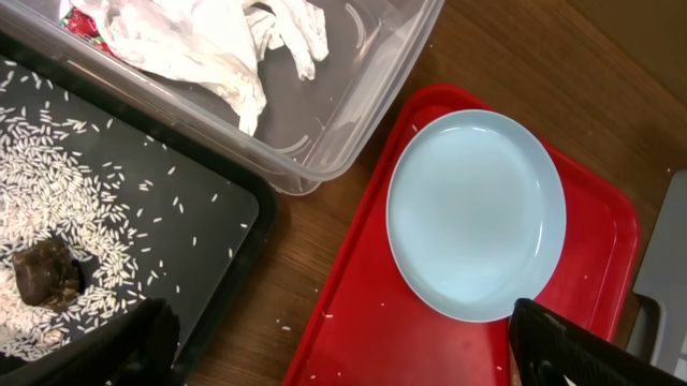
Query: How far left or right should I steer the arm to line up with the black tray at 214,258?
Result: 9.6 centimetres to the left.
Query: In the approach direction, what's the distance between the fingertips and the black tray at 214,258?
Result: Roughly 13.9 centimetres.
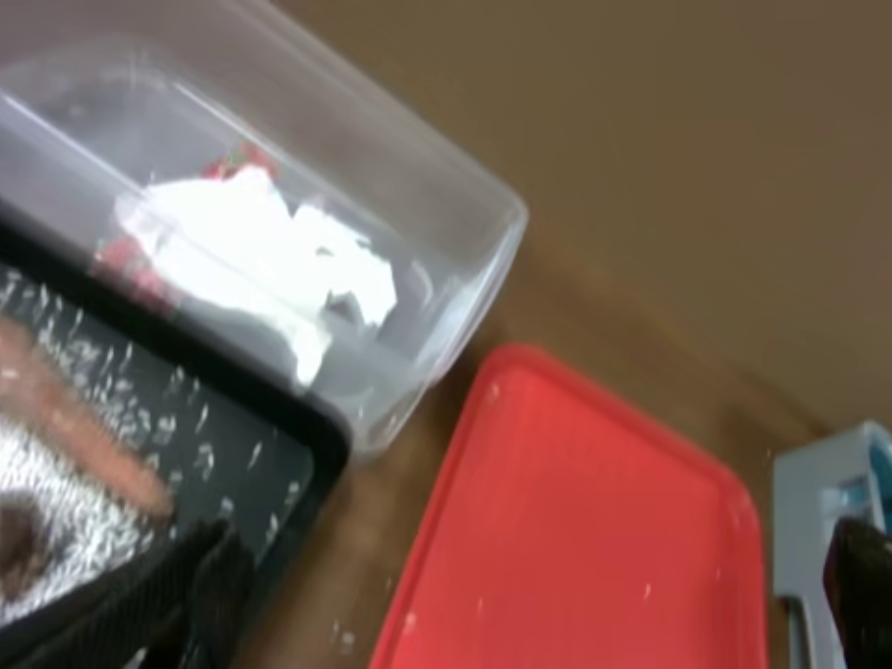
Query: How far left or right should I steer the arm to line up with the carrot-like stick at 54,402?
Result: 22.4 centimetres to the left.
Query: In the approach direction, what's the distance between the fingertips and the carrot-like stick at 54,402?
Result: Roughly 16.4 centimetres.
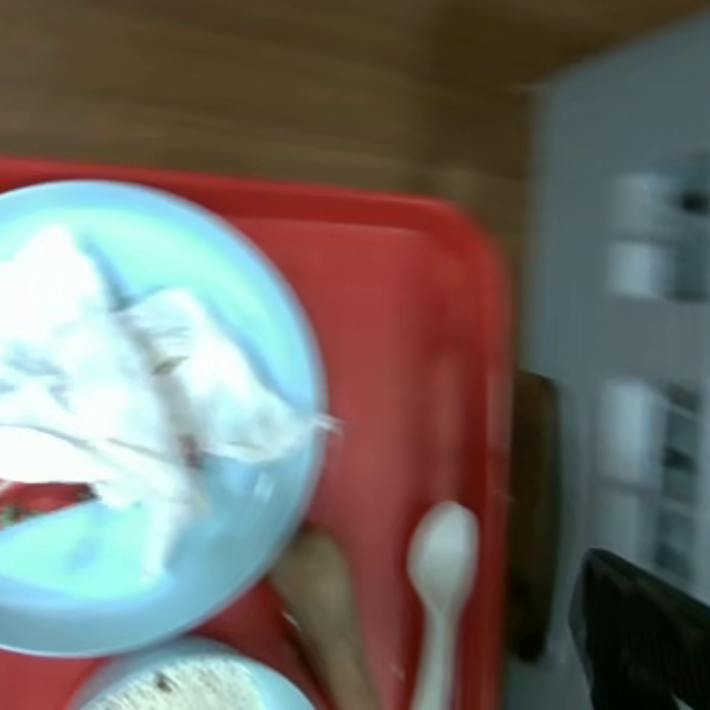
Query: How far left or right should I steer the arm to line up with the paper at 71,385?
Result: 7.9 centimetres to the left.
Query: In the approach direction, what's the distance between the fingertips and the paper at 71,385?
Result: Roughly 16.0 centimetres.
